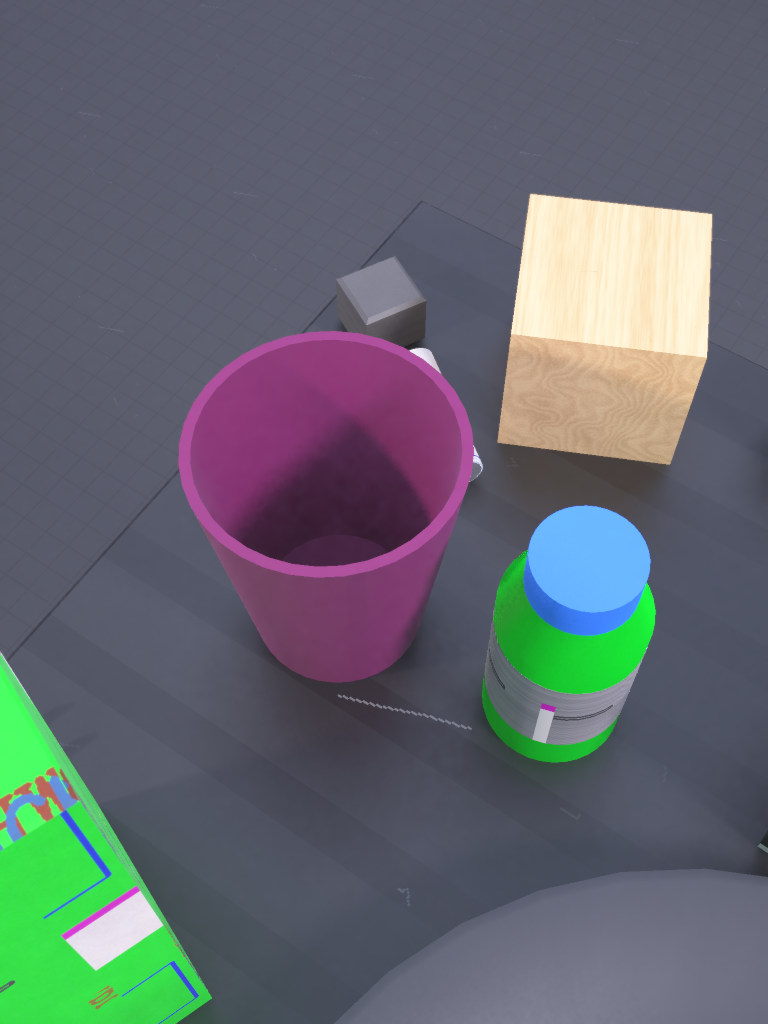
What's the depth to pixel (682,995)? A rough figure will do. Don't use digits.
Answer:
thirteen inches
Estimate the distance from the camera to the cup at (329,493). A rough figure will do. Don't use digits.
Answer:
sixteen inches
Between the bottle at (568,634) and the cube at (382,303), what's closest to the camera?
Answer:
the bottle
What's the spatial distance between the block at (607,328) and the cup at (329,493)? A rough figure will do. Don't use digits.
Answer:
four inches
Find out if the block at (607,328) is farther than 20 inches from the camera
Answer:
no
